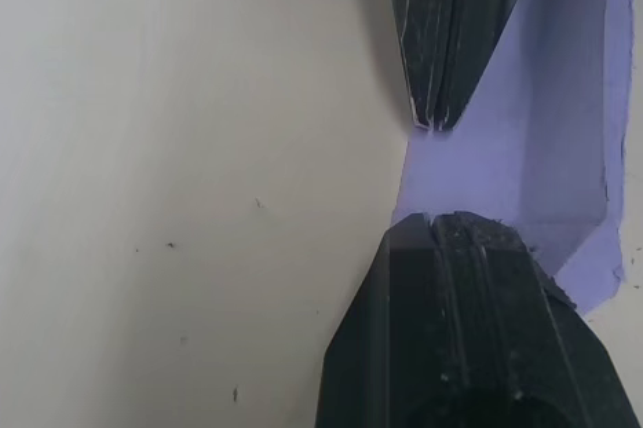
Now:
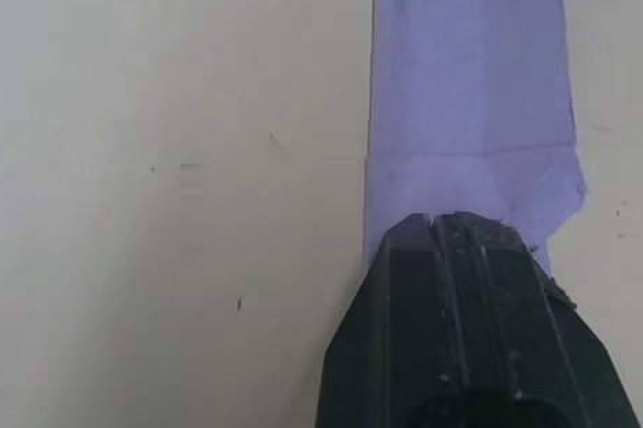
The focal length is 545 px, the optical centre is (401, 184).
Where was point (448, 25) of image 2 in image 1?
hidden
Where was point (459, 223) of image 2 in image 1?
on the gripper
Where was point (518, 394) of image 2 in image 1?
on the gripper
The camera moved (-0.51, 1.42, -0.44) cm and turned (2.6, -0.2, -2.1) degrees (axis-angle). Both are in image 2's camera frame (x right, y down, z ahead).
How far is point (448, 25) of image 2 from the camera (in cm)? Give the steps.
Same point in image 1: hidden, so can't triangulate
Depth: about 12.2 cm
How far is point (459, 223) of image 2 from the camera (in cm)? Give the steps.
Same point in image 1: it moves with the camera, so can't triangulate
Depth: about 8.0 cm
